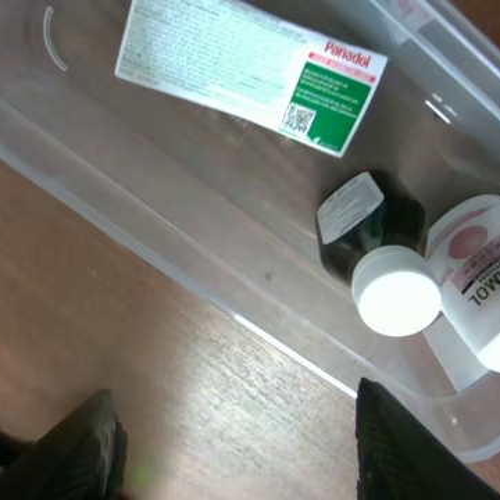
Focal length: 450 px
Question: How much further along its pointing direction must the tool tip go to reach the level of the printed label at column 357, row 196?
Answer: 14.4 cm

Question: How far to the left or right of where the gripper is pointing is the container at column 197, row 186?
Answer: left by 1.3 cm

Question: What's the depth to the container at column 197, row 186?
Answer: 27.4 cm

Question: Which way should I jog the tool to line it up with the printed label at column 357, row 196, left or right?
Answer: right

